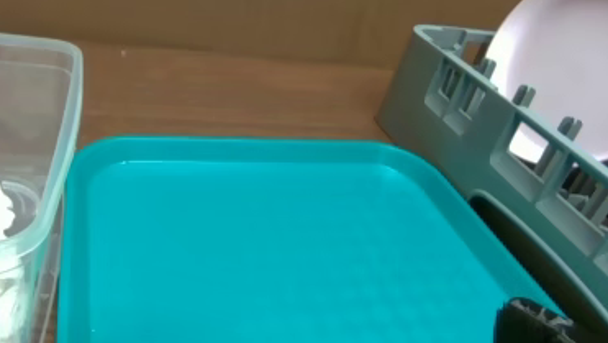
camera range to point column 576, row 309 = 362 millimeters.
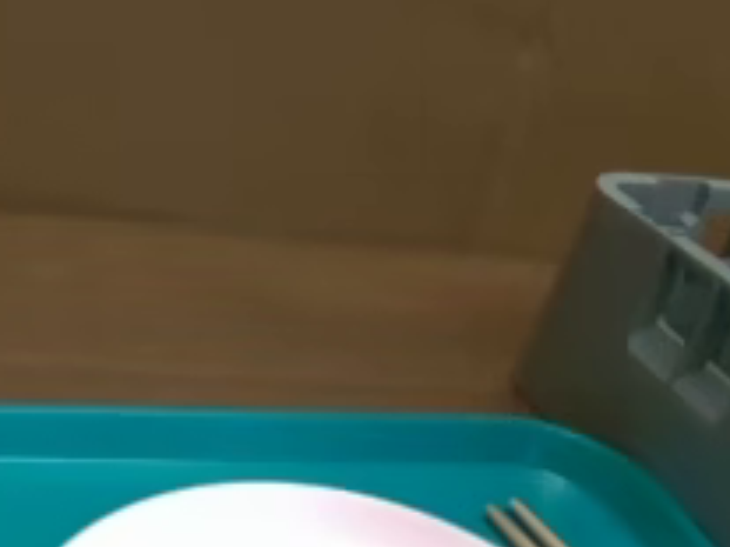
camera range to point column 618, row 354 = 492 millimeters.
